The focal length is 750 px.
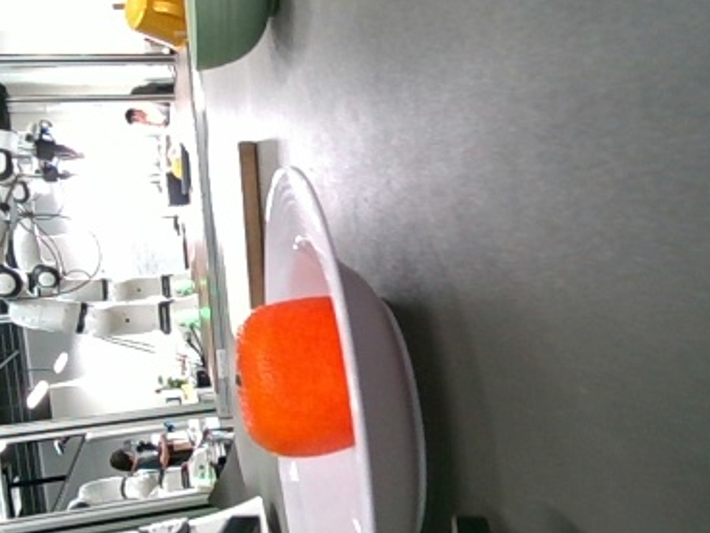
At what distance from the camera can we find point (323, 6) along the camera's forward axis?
374mm

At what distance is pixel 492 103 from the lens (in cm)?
19.4

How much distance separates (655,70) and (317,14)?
28.6cm

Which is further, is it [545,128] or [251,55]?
[251,55]

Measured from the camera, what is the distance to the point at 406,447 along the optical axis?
9.41 inches

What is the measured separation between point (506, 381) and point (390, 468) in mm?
50

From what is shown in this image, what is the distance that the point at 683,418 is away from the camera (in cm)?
12.6

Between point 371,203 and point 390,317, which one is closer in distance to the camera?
point 390,317

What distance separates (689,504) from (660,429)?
1.4cm

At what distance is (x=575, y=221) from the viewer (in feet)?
0.516

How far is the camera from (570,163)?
15.8cm

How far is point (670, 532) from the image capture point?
0.430 feet

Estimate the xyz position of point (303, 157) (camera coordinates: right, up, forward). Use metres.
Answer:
(-0.030, 0.065, 0.454)

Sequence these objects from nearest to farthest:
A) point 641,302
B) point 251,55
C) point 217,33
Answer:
point 641,302 → point 217,33 → point 251,55

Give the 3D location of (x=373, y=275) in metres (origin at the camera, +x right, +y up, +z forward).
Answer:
(0.008, -0.004, 0.319)

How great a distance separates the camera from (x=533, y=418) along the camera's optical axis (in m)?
0.182

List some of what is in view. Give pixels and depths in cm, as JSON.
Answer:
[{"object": "orange", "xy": [296, 375], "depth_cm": 27.5}]

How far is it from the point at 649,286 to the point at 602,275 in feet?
0.050
